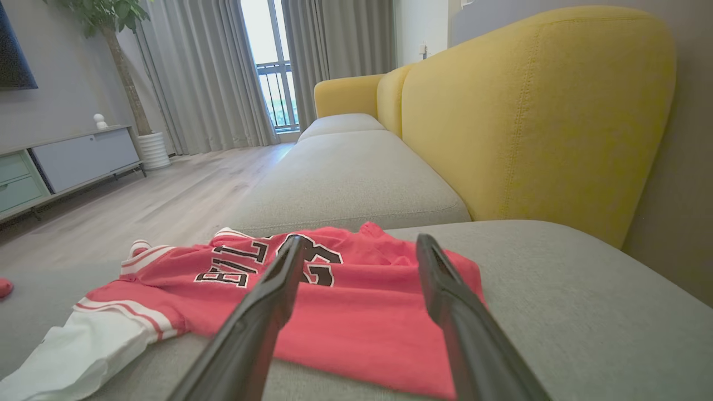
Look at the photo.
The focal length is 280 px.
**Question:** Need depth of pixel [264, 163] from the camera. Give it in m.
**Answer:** 2.648

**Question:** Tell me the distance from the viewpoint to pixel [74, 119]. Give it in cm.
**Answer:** 229.0

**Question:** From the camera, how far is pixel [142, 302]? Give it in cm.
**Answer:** 27.8

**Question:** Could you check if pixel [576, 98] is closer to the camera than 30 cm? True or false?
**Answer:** False.

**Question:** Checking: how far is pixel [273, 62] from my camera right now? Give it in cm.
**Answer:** 334.2

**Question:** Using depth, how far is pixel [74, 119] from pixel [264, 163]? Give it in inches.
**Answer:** 65.3

